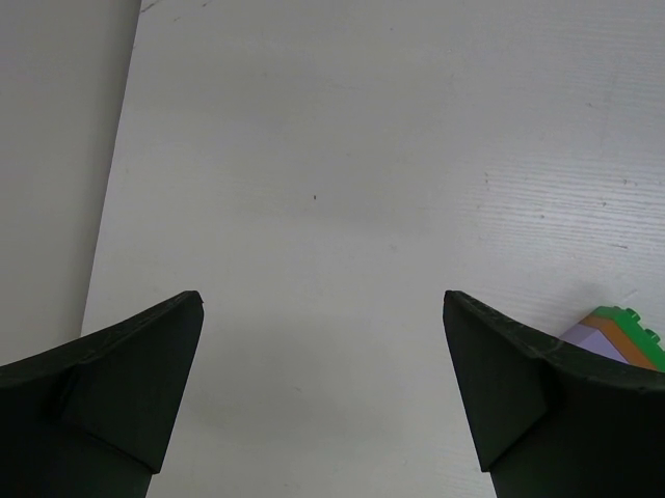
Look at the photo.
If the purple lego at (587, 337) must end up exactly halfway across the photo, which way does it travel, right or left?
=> left
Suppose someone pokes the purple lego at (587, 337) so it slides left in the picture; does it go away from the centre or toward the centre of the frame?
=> toward the centre
